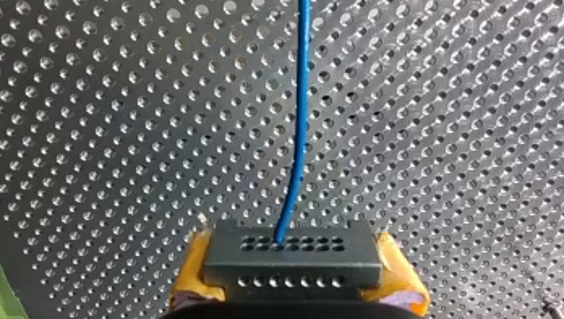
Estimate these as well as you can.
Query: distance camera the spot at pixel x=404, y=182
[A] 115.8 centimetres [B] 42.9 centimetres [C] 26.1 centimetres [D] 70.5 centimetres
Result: [B]
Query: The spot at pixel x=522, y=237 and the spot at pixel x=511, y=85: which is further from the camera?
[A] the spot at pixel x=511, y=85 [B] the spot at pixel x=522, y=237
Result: [B]
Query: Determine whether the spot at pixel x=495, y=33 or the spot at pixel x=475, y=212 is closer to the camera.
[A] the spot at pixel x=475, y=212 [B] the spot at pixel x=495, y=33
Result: [B]
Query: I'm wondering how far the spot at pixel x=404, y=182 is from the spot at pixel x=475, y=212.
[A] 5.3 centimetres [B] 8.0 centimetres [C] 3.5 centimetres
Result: [B]
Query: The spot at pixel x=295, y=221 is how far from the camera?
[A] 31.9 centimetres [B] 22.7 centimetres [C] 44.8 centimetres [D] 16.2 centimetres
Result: [C]
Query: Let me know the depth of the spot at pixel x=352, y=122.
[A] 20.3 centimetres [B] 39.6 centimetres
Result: [B]
